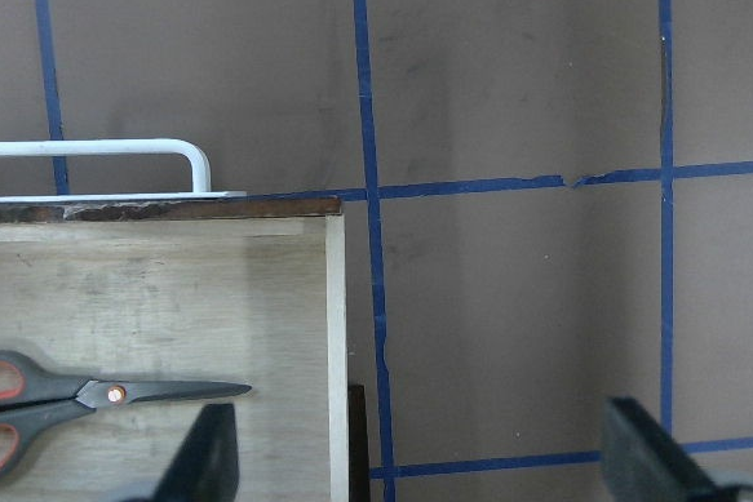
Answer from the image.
Prompt: Is the gap between the fingertips and the white handle seen at (113, 146) smaller than 8 inches? (yes/no)
Response: No.

Prompt: How far is the scissors seen at (38, 399) beyond where the jaws currently end, along the gripper axis? Use a full sentence.
Response: Only counting the approach direction, the scissors seen at (38, 399) is forward of the fingertip plane by 7.6 inches.

Prompt: does the gripper need to shift right to line up with the scissors seen at (38, 399)
(yes/no)
Response: No.

